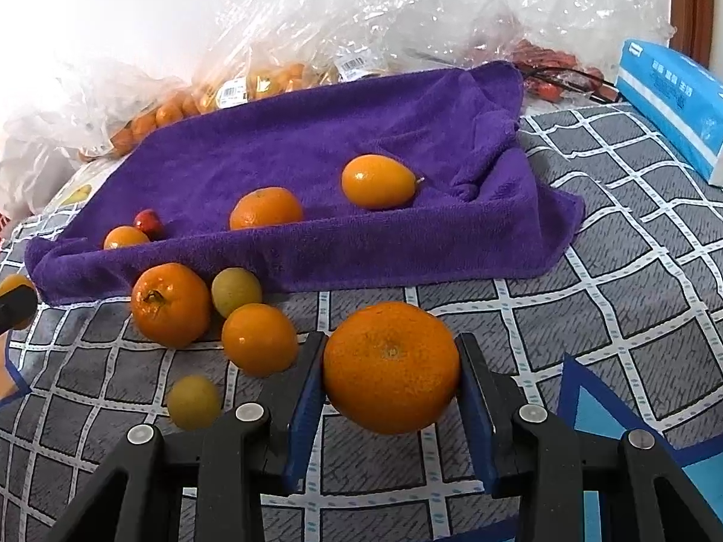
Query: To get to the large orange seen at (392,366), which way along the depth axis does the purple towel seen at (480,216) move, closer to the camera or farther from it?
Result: Closer
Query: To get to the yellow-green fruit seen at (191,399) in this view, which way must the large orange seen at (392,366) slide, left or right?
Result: Left
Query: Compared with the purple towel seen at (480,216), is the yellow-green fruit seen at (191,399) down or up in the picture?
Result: Down
